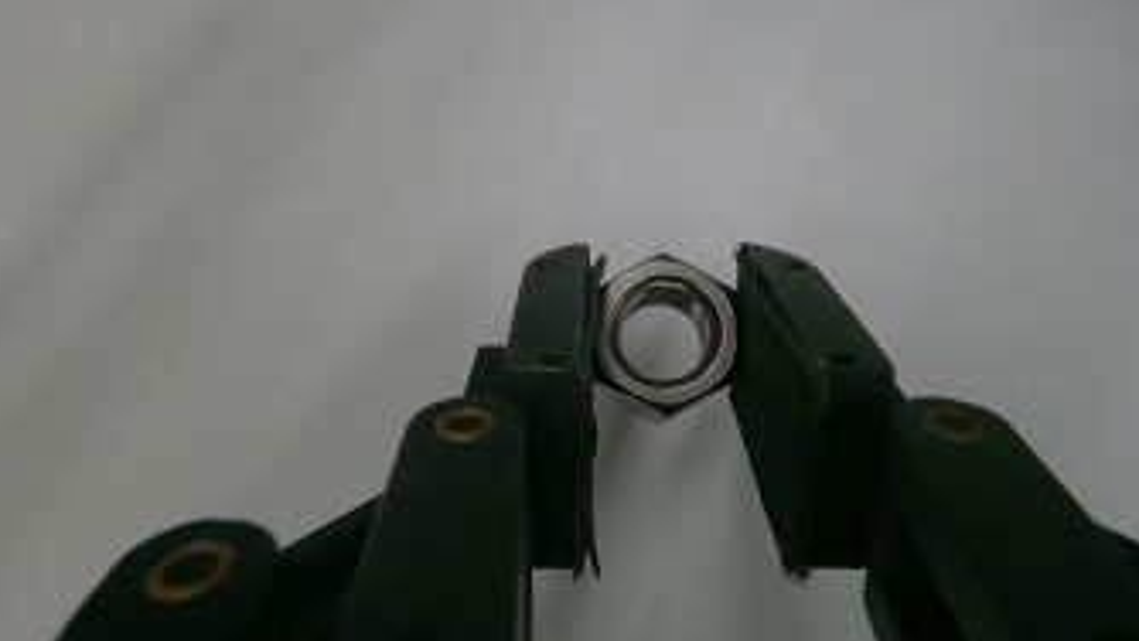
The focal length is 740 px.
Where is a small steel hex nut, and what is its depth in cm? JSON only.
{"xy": [659, 281], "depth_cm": 9.7}
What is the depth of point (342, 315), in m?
0.13
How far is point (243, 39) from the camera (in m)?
0.15
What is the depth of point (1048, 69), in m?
0.14
